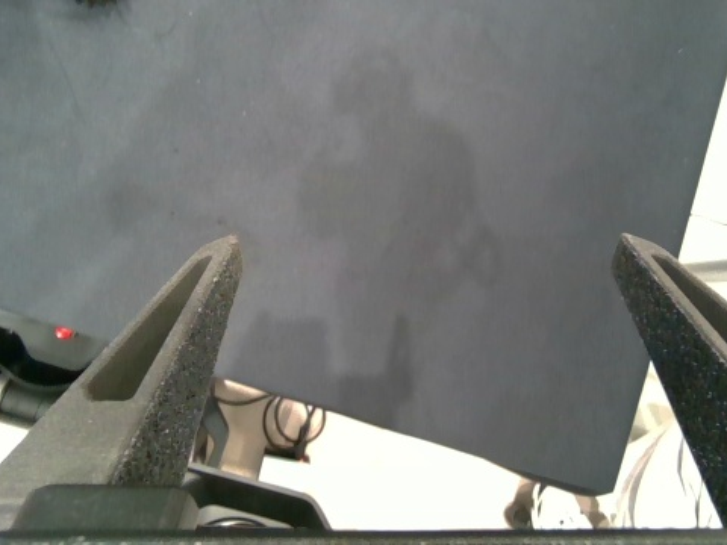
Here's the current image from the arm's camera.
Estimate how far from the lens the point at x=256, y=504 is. Its depth is about 38.3 cm.
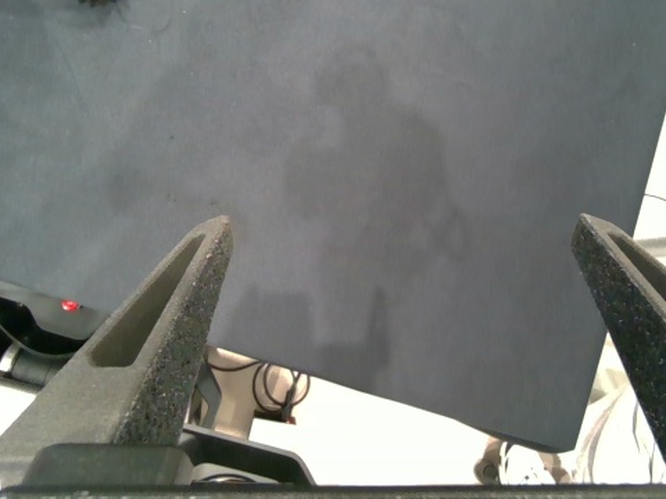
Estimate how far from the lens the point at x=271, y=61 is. Its depth is about 36.4 cm.
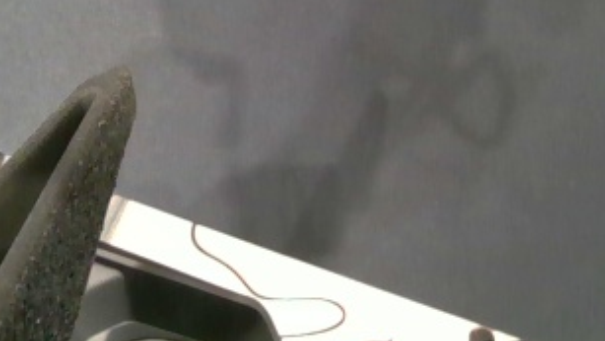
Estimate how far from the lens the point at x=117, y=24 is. Its depth is about 25.9 cm.
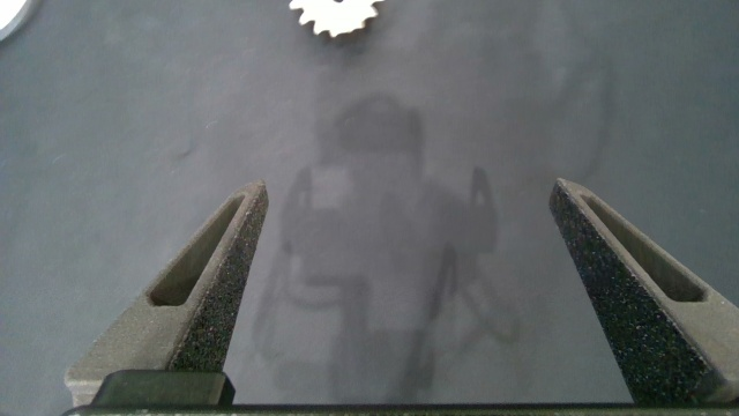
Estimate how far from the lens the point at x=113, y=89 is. Its depth is about 20.8 cm.
